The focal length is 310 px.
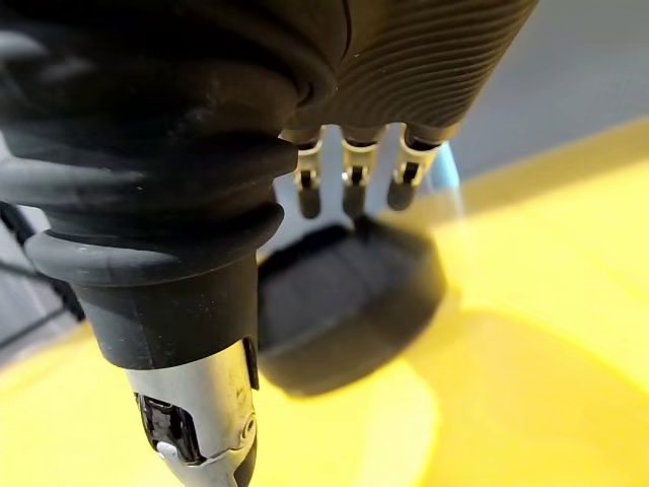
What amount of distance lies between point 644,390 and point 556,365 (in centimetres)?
3.0

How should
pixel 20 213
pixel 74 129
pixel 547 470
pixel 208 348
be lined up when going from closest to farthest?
pixel 74 129 < pixel 208 348 < pixel 547 470 < pixel 20 213

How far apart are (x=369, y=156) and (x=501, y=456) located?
13.6 centimetres

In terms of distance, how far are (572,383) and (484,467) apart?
0.172 feet

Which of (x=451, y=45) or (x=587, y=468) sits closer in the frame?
(x=451, y=45)

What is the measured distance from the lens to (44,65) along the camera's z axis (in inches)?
1.76

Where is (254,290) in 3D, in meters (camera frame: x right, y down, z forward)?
(-0.017, 0.009, 0.082)

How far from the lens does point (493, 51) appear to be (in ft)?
0.235

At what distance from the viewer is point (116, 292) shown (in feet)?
0.211

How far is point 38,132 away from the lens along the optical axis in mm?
51

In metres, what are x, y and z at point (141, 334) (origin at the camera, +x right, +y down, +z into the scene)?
(-0.040, 0.018, 0.070)

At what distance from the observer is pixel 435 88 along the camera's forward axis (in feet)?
0.257

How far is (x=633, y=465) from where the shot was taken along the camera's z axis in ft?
0.322

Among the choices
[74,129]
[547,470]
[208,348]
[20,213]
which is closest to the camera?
[74,129]

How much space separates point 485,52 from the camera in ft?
0.230

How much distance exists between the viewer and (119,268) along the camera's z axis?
0.195ft

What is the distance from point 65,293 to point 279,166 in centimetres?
94.1

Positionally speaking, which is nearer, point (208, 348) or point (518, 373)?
point (208, 348)

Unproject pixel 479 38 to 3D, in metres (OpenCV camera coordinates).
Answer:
(0.036, -0.048, 0.066)

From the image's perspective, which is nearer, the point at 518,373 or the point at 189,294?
the point at 189,294

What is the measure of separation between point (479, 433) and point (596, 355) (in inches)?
2.47

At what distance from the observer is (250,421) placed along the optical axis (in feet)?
0.296

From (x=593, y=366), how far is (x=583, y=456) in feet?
0.134
